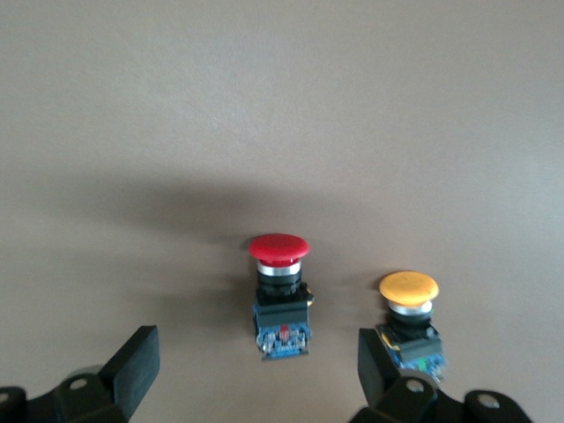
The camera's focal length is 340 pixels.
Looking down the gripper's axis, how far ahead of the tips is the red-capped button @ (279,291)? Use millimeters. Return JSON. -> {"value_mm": 55}
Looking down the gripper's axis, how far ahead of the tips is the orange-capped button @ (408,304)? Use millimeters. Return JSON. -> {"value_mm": 67}
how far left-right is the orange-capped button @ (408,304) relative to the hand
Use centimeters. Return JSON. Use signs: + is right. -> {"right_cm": 9.6}
